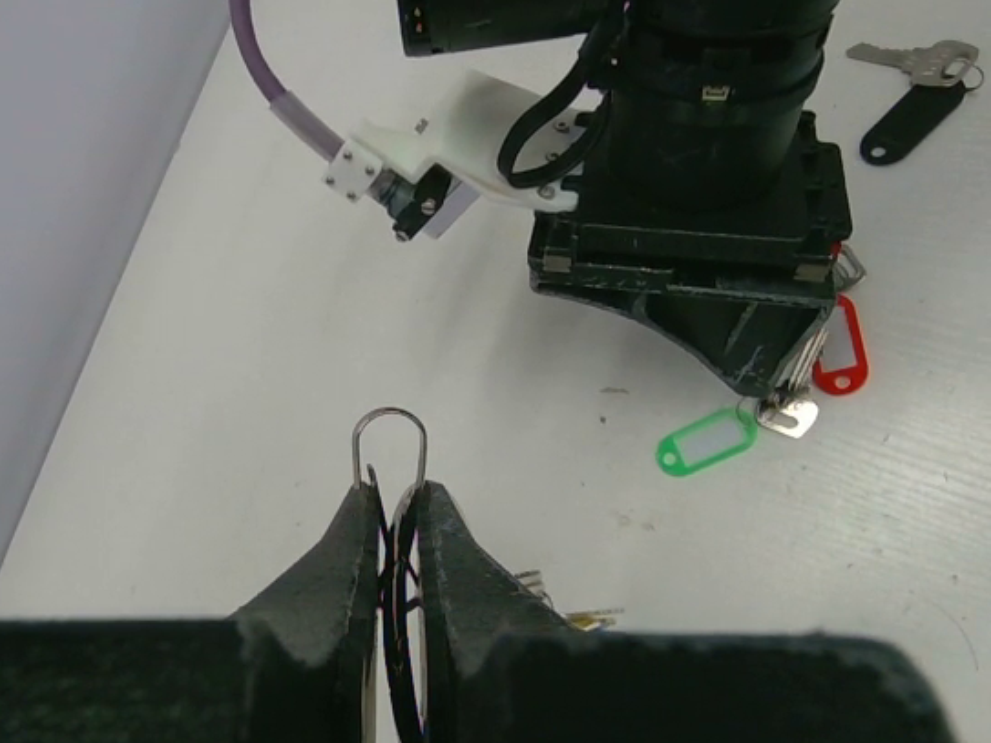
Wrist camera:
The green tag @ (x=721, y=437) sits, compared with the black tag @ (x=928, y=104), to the left in the photo.
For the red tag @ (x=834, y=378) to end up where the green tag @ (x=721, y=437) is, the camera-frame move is 4.3 cm left, 2.7 cm down and 2.2 cm forward.
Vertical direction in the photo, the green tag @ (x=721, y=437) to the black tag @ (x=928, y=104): up.
